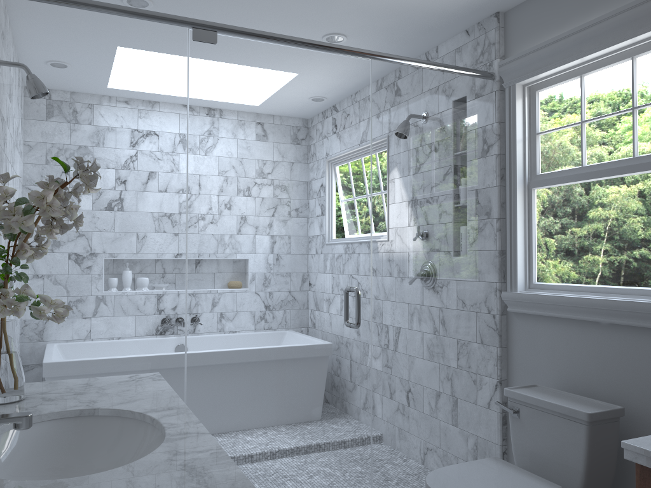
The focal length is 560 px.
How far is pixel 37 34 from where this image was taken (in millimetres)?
6128

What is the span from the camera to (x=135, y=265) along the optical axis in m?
6.19

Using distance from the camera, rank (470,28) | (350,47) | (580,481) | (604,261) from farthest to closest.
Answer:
(604,261)
(470,28)
(350,47)
(580,481)

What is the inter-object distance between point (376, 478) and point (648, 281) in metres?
10.6

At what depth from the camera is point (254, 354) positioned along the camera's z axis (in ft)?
17.3

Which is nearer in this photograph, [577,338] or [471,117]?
[577,338]

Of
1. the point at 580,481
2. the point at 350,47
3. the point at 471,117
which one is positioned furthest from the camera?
the point at 471,117

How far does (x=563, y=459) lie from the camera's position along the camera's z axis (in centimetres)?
217

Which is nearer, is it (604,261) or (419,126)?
(419,126)

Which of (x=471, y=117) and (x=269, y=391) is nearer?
(x=269, y=391)

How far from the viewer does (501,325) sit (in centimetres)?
282

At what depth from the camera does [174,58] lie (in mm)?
7158

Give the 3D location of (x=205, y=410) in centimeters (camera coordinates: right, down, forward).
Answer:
(-107, 148, 501)

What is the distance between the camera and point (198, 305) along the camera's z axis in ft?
19.9

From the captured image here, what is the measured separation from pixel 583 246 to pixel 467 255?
9.27 metres

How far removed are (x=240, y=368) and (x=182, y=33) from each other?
147 inches

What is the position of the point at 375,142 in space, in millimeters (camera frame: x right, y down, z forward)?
(599, -1217, 6767)

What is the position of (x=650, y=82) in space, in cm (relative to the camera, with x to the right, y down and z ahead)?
(783, -389, 1357)

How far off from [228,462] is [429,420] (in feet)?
14.3

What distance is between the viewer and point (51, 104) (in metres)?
6.70

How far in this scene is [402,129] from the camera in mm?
6392

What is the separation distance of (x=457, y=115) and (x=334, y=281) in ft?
8.02

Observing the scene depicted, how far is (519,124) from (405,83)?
174 inches
